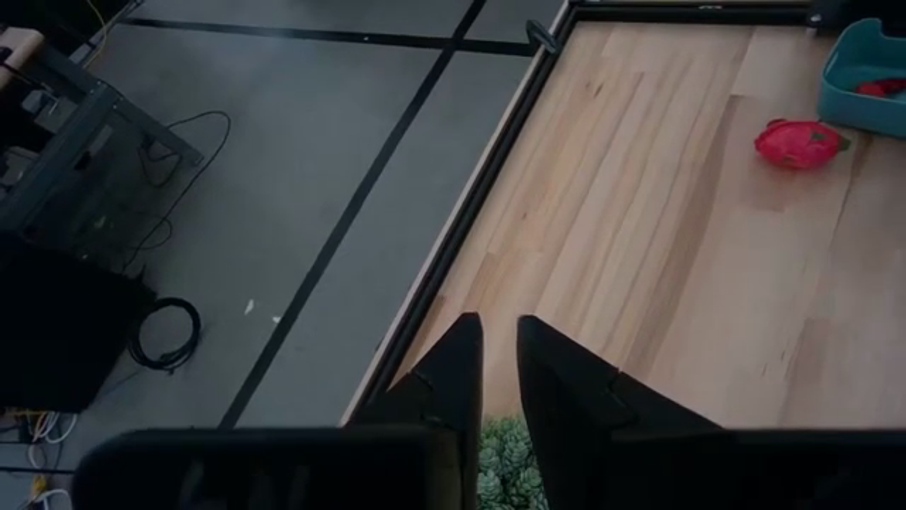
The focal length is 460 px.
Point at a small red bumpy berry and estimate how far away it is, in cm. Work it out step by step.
Location: (797, 143)
Opposite edges: (801, 169), (803, 121)
Apparent size = √((803 − 801)² + (169 − 121)²) = 48 px
Actual size ≈ 5.1 cm
Depth = focal length × actual size ÷ apparent size = 460 × 5.1 ÷ 48 = 48.9 cm
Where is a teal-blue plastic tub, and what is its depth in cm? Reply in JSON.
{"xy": [867, 58], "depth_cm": 50.7}
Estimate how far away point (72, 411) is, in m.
1.938
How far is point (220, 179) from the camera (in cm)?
237.6
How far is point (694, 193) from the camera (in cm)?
53.8
